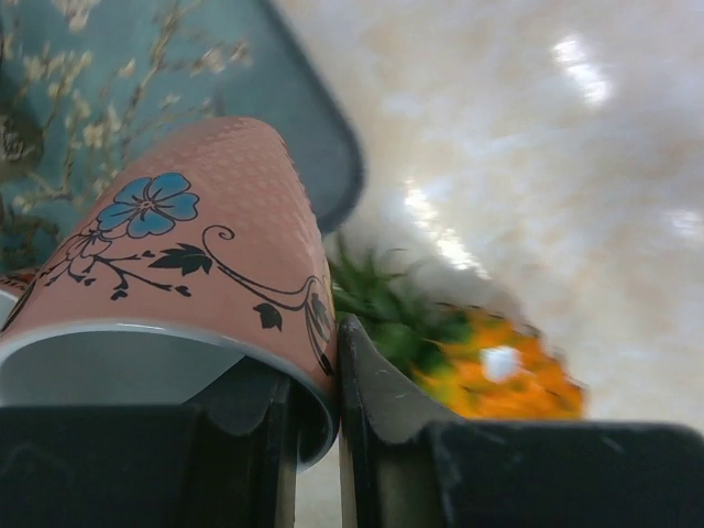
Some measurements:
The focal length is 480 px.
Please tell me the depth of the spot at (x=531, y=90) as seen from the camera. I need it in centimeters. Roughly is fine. 30
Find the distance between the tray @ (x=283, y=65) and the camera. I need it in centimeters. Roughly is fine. 29
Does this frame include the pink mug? Yes
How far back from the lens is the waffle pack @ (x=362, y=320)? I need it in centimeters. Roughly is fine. Not visible
